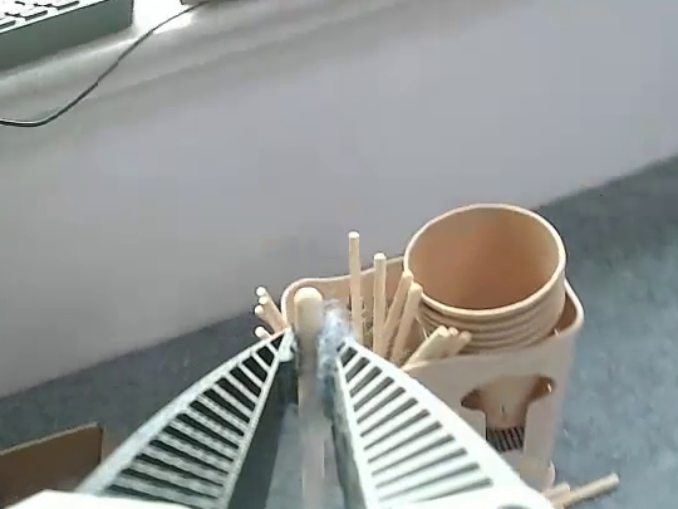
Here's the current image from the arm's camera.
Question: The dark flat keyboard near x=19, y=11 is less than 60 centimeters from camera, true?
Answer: yes

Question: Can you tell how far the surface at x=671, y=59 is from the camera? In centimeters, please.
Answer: about 53.7 centimeters

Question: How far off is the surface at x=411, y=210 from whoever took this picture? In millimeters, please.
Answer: about 541 millimeters

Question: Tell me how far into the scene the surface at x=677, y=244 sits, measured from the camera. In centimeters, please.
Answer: about 52.3 centimeters

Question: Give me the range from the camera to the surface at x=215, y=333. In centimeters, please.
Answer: about 53.2 centimeters

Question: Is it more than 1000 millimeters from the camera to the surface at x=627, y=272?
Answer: no

